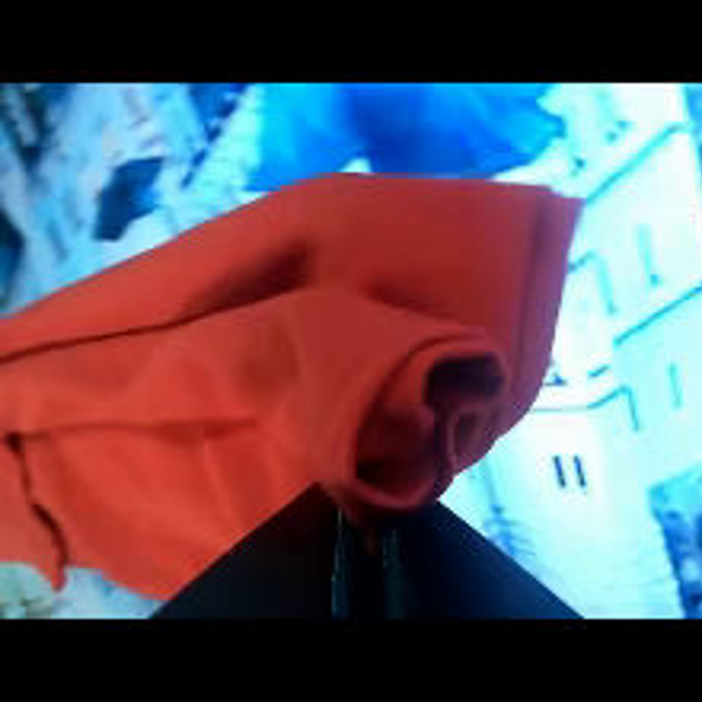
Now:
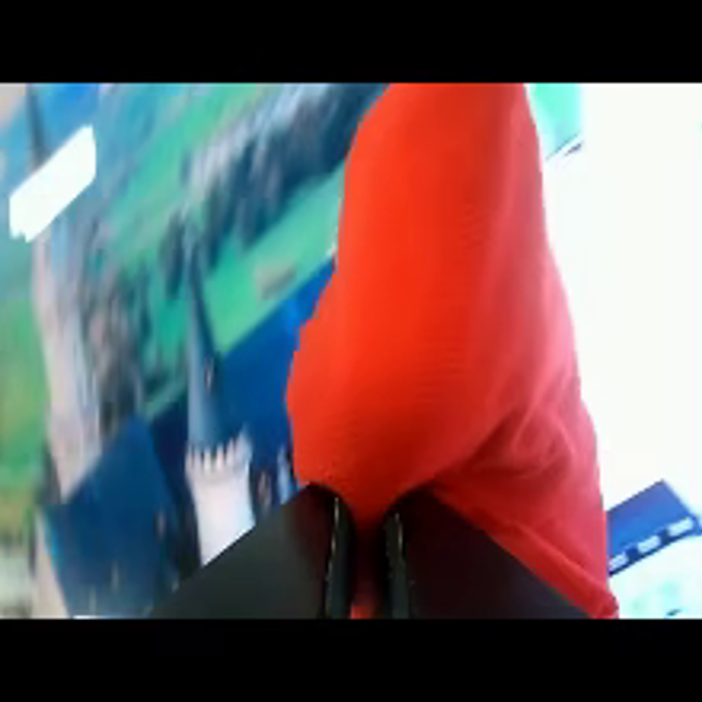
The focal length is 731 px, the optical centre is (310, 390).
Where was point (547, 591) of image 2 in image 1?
on the gripper
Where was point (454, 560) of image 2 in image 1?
on the gripper
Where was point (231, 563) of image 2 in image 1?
on the gripper
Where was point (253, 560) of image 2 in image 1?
on the gripper
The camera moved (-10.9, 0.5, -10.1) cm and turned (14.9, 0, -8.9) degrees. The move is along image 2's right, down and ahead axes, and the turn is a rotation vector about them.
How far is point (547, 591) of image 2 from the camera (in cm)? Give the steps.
Match in image 1: it moves with the camera, so can't triangulate
Depth by eye ≈ 10.9 cm
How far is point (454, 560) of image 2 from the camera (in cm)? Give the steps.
Match in image 1: it moves with the camera, so can't triangulate
Depth by eye ≈ 12.5 cm
